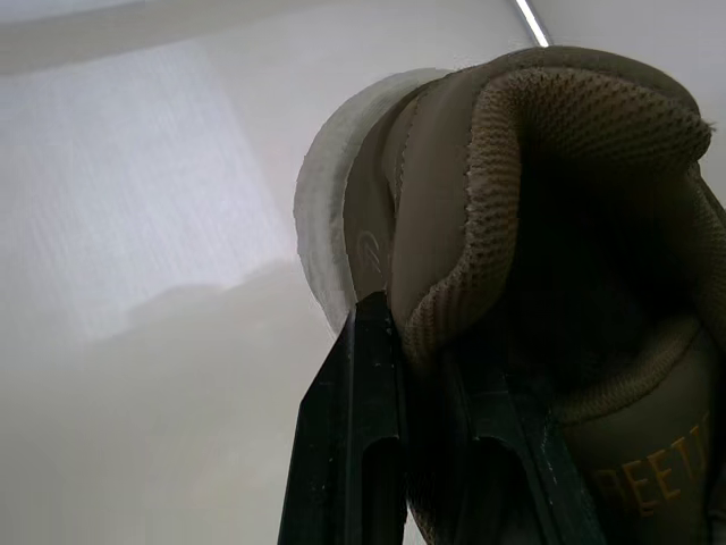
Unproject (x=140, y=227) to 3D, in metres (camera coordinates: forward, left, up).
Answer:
(0.529, 0.268, 0.053)

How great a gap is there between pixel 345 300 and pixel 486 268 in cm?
7.0

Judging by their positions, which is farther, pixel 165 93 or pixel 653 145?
pixel 165 93

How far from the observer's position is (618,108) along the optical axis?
0.064 metres

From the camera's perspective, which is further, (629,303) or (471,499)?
(629,303)

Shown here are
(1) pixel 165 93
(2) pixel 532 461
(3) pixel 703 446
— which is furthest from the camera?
(1) pixel 165 93

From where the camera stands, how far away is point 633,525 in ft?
0.247

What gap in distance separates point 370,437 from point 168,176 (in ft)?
1.837

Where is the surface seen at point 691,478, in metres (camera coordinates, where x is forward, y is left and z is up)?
(0.077, -0.057, -0.036)

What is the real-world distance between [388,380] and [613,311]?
0.056 meters

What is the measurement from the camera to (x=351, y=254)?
128mm

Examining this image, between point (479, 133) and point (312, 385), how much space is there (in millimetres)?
44

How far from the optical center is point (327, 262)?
13.1 centimetres

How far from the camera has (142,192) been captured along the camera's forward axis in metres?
0.534

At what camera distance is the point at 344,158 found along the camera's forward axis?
5.19 inches

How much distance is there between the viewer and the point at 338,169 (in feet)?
0.434

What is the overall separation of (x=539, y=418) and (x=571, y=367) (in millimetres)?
34

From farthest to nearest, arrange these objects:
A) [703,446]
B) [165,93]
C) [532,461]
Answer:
1. [165,93]
2. [703,446]
3. [532,461]

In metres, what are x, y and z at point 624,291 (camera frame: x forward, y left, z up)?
(0.092, -0.054, -0.004)

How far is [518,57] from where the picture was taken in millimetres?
67

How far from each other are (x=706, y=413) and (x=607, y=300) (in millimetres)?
26

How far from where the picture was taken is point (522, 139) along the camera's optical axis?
0.231 ft

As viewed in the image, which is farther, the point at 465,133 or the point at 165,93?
the point at 165,93
